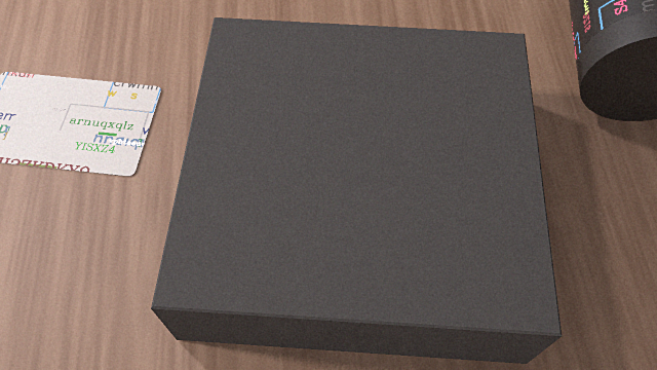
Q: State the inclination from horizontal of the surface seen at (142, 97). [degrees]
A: 0
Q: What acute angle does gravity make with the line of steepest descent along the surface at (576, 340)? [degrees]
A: 90
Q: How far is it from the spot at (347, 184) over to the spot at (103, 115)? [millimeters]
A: 142
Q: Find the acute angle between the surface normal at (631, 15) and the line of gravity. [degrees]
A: 36
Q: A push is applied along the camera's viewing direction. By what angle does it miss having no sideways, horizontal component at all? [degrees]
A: 29
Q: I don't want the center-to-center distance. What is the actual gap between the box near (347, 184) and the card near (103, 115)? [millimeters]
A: 32
